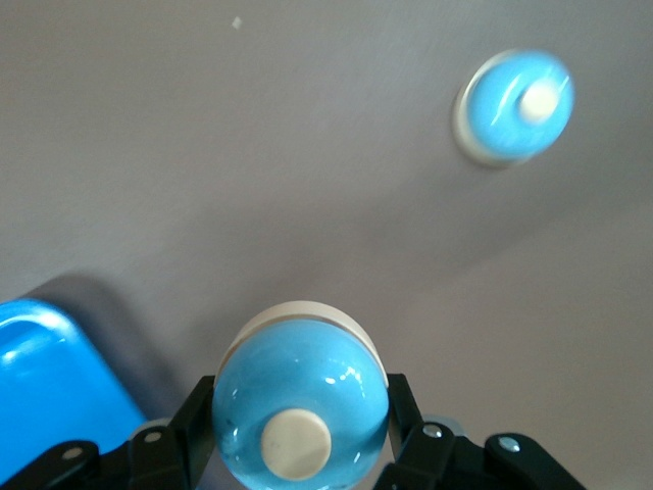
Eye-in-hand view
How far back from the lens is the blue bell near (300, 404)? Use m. 0.116
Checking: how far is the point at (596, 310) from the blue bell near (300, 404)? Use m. 0.261
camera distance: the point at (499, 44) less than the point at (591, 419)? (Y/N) Y
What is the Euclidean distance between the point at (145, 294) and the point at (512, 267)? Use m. 0.257
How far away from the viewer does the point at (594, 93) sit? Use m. 0.251
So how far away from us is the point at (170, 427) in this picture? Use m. 0.117
